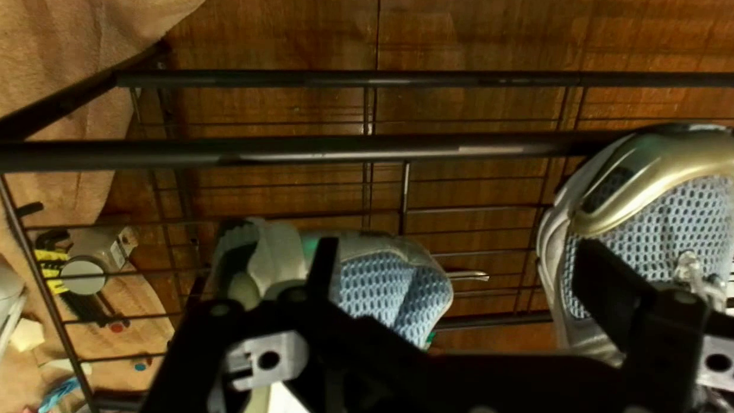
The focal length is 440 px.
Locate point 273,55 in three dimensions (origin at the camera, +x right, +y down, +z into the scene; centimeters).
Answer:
(-10.4, -16.9, 48.8)

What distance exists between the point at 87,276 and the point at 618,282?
0.465 m

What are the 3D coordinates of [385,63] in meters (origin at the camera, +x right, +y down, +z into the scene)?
(0.021, -0.166, 0.507)

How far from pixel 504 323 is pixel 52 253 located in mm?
564

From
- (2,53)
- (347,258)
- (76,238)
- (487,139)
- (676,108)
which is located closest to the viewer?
(347,258)

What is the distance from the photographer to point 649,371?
81 mm

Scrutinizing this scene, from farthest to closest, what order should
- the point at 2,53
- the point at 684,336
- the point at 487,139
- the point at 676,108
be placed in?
the point at 676,108
the point at 2,53
the point at 487,139
the point at 684,336

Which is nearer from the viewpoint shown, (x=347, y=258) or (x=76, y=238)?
(x=347, y=258)

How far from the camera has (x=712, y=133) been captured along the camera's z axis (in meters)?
0.193

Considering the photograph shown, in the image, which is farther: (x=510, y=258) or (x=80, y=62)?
(x=510, y=258)

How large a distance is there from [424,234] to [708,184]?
423 mm

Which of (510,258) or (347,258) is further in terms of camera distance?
(510,258)

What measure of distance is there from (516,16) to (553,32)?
0.169 feet

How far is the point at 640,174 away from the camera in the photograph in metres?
0.191

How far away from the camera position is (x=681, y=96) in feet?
1.892

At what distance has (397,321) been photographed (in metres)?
0.193

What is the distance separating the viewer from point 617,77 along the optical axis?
38.9cm

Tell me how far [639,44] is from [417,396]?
609 millimetres

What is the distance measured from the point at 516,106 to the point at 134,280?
0.549 meters

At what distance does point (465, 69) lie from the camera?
1.710 feet

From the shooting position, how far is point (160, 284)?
0.605 m

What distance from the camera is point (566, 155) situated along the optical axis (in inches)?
8.88

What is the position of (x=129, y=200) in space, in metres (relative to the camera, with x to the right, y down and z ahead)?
(-0.292, -0.007, 0.542)
